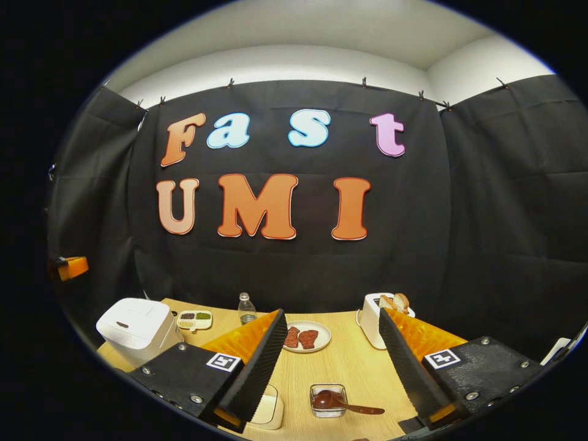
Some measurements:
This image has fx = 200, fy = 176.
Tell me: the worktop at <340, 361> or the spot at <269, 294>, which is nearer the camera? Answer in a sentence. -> The worktop at <340, 361> is in front.
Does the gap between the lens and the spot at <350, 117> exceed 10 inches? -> Yes
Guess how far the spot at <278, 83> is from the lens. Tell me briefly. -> Approximately 32.7 inches.
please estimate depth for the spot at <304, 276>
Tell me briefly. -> 33.8 inches, roughly.
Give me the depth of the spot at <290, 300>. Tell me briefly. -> About 34.1 inches from the camera.
